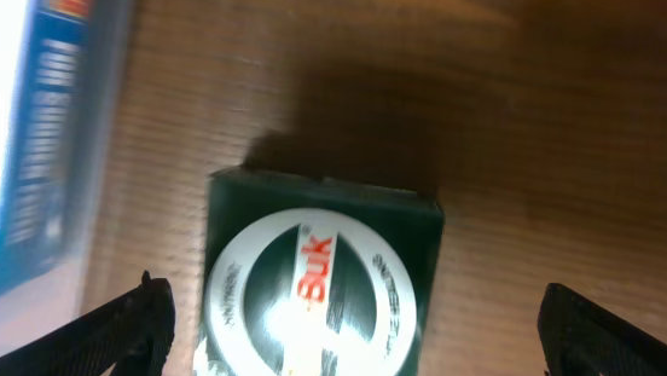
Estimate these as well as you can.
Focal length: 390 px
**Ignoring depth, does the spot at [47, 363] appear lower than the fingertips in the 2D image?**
yes

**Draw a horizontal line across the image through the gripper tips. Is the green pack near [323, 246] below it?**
no

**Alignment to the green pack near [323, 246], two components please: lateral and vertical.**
left by 0.8 centimeters and up by 1.1 centimeters

